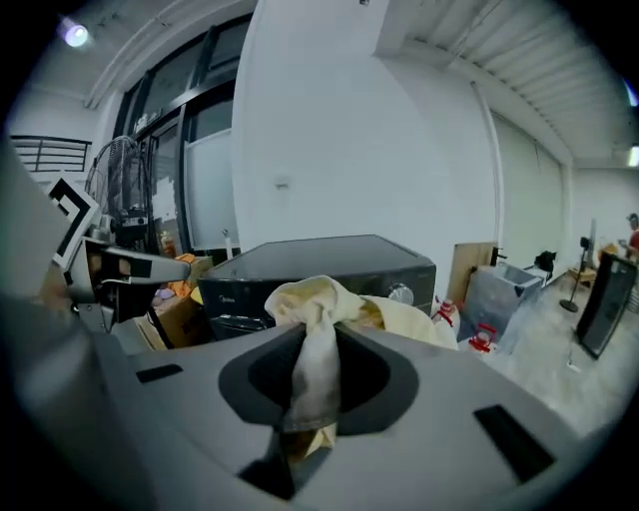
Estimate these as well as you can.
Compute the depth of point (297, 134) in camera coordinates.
870 millimeters.
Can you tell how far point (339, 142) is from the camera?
872 millimeters.
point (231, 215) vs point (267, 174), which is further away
Point (231, 215).
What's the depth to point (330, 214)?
991 millimeters.
